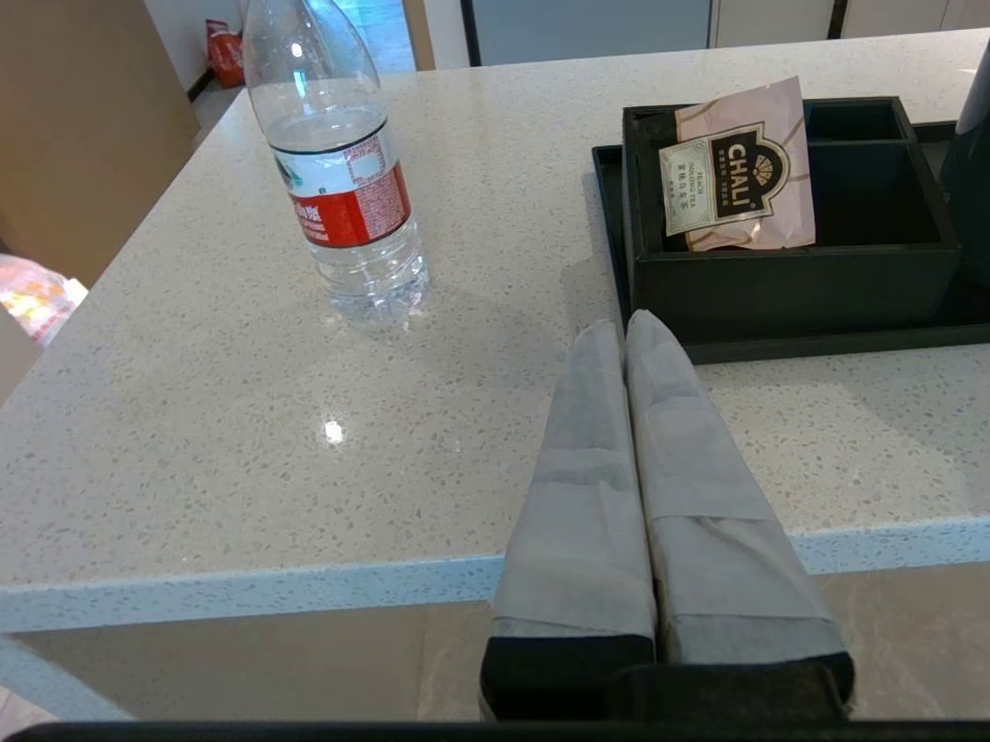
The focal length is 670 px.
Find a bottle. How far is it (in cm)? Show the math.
Position in the image: (314, 83)
Edge pixels: (276, 164), (390, 134)
Span in the image = √((390 - 276)² + (164 - 134)²) = 118 px
True span ≈ 5.7 cm
Distance = focal length × true span / span in the image = 670 × 5.7 / 118 = 32.4 cm
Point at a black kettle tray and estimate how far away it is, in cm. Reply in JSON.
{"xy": [978, 317], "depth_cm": 38.3}
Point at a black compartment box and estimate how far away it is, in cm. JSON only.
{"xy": [868, 279], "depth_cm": 34.2}
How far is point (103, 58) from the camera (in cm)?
201.0
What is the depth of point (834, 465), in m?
0.323
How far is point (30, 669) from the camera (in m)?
0.343
